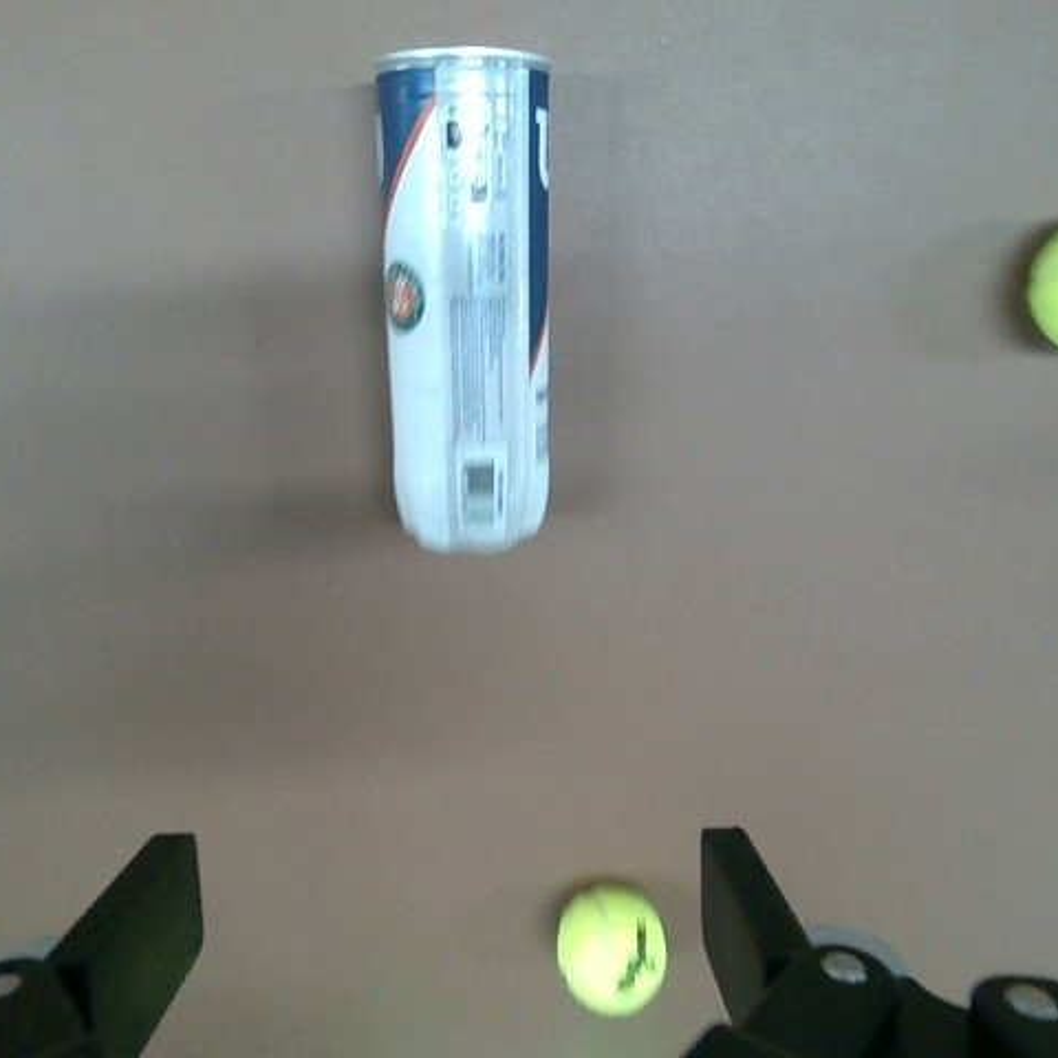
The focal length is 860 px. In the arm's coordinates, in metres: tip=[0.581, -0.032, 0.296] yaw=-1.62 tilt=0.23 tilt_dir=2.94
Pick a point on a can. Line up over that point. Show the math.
Can: pixel (468, 300)
Spot straight below the gripper: (495, 485)
Offset right in the picture ~ -0.010 m
Offset up in the picture ~ 0.082 m
Picture right, in the arm's axes = (cos(yaw), sin(yaw)) = (cos(-1.62), sin(-1.62)) = (-0.049, -0.999)
Picture up, in the arm's axes = (-sin(yaw), cos(yaw)) = (0.999, -0.049)
Move = offset right * picture right + offset up * picture up = -0.010 * (-0.049, -0.999) + 0.082 * (0.999, -0.049) = (0.082, 0.006) m
New position = tip + move = (0.581, -0.032) + (0.082, 0.006) = (0.663, -0.026) m
Distance to move = sqrt(0.082**2 + 0.006**2) = 0.082 m
Lined up to begin with (within 0.02 m)? 0.082 >= 0.02, so no
